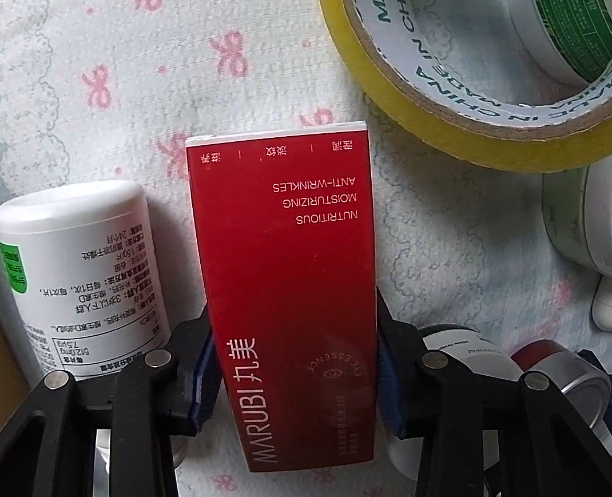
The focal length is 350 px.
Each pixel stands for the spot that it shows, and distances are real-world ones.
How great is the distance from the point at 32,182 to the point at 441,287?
0.16 meters

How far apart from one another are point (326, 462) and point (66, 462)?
77 millimetres

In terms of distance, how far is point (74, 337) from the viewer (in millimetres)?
76

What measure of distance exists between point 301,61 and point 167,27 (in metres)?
0.05

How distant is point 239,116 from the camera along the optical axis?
104mm

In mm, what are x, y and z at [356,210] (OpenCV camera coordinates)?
(11, -8, 78)

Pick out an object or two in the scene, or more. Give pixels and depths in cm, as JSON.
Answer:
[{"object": "red Marubi box", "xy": [289, 289], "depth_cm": 8.2}, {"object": "bow-print cloth", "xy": [161, 43], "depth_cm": 9.4}, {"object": "white supplement bottle", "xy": [86, 278], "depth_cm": 7.5}]

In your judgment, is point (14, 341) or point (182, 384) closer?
point (182, 384)

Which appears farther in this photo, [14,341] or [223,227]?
[14,341]

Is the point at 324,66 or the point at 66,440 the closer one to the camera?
the point at 66,440

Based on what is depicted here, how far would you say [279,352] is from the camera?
0.283 feet

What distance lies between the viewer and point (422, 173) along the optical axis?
0.12 metres

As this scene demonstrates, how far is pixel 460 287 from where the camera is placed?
12.8 centimetres

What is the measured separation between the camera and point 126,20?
0.09 m

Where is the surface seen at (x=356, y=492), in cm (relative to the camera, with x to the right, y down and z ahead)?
(2.7, 13.0, 15.2)

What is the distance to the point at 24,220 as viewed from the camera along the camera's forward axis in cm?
6.5

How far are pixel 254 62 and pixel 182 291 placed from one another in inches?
3.23

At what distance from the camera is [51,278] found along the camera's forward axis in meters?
0.07
